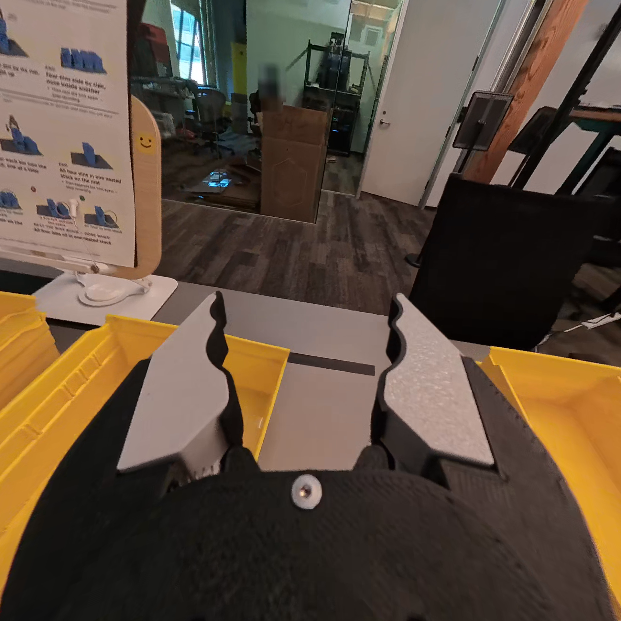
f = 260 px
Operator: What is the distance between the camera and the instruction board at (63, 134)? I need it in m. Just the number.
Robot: 0.325
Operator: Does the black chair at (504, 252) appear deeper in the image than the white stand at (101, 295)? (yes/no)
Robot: yes
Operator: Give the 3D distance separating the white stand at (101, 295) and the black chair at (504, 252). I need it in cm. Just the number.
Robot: 93.9
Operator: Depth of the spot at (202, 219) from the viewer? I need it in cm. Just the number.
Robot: 248.0
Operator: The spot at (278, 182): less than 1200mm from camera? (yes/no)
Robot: no
